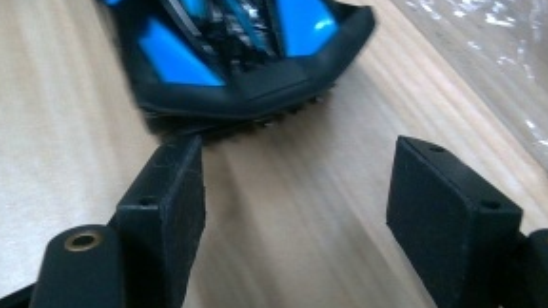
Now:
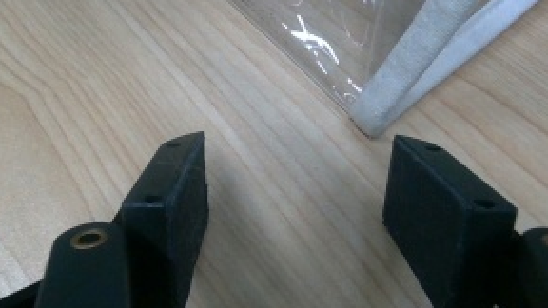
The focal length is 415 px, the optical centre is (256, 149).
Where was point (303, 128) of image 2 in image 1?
[504, 179]
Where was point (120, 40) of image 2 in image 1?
hidden
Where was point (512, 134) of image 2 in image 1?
out of view
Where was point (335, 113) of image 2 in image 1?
[534, 169]
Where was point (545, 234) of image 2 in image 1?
on the gripper
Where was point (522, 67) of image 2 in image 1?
out of view
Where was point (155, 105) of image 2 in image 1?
[361, 131]
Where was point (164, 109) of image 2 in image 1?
[370, 136]
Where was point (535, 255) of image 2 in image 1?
on the gripper
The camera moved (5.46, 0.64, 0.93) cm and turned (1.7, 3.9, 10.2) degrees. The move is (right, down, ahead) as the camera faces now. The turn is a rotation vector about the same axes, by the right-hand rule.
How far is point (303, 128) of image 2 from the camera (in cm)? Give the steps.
Same point in image 1: (504, 179)
Lens distortion: small
Corrected for the turn = (504, 179) rotated by (-1.7, -3.9, -10.2) degrees = (470, 150)
Disparity in x = 470 − 303 = 167 px
Pixels from centre = 470 − 256 = 214 px
Depth = (focal length × move right − pixels from centre × move ahead) ÷ disparity = (415 × 5.46 − 214 × 0.93) ÷ 167 = (2265.9 − 199.02) ÷ 167 = 2066.88 ÷ 167 = 12.4 cm
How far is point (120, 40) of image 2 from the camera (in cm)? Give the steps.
Same point in image 1: hidden, so can't triangulate
Depth ≈ 14.1 cm
